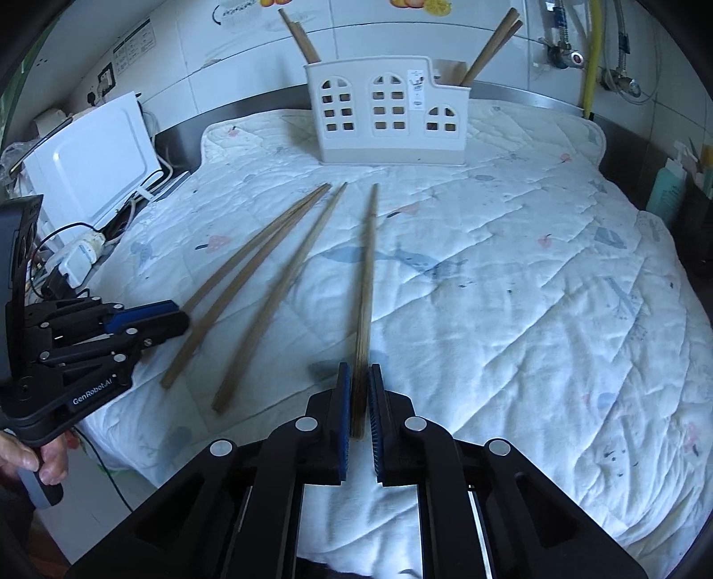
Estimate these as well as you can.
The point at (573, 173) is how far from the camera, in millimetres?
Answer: Roughly 293 millimetres
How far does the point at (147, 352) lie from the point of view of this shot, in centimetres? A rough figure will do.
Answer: Roughly 15 centimetres
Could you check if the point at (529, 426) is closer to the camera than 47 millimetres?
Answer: No
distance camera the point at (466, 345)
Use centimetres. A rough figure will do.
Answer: Roughly 14 centimetres
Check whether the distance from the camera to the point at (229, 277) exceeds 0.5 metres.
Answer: No
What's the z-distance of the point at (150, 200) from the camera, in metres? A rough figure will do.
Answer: Roughly 0.37 metres
